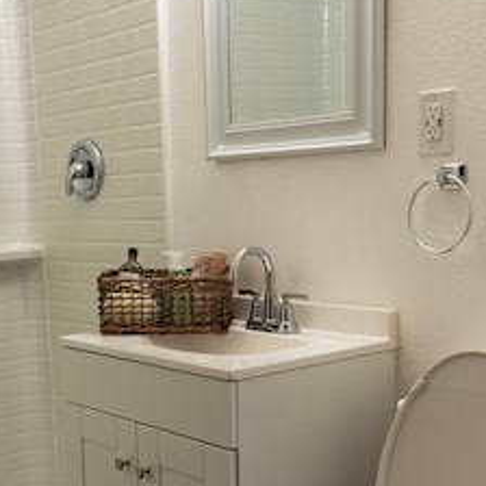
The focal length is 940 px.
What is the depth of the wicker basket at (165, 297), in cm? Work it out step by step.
Opposite edges: (96, 301), (232, 301)
Real span ~ 33.6 cm
Apparent span = 232 - 96 = 136 px
Distance from the camera = focal length * real span / apparent span = 940 * 33.6 / 136 = 232.2 cm
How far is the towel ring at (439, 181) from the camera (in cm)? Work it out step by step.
Opposite edges: (441, 163), (441, 255)
Real span ~ 18.5 cm
Apparent span = 255 - 163 = 92 px
Distance from the camera = focal length * real span / apparent span = 940 * 18.5 / 92 = 189.0 cm
